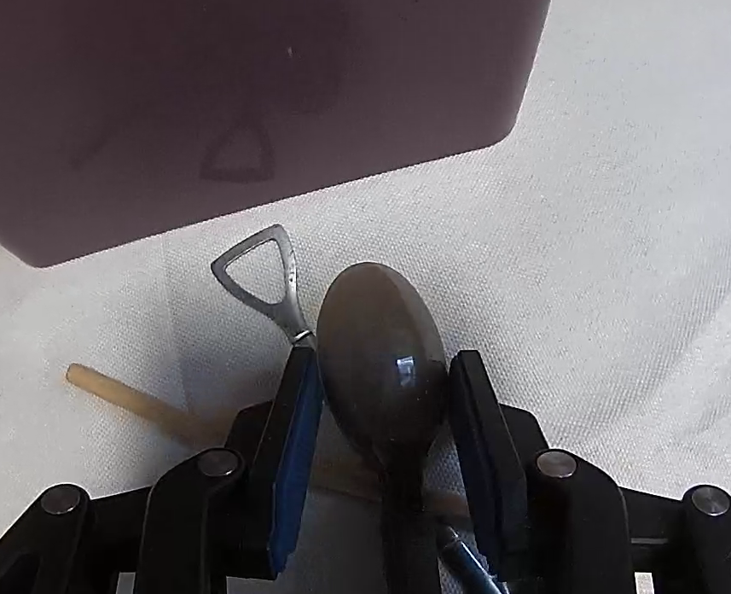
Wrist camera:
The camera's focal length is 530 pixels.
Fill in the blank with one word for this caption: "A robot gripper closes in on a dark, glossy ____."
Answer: Spoon
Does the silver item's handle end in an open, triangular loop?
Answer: Yes, its end is an open loop shaped roughly like a triangle.
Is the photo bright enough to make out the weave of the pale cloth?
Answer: Yes, the light is bright enough to show the cloth's fine texture.
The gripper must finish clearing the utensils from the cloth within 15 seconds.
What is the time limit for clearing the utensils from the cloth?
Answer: The time limit is 15 seconds.
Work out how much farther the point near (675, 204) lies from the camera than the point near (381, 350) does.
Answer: Just about 0.027 m.
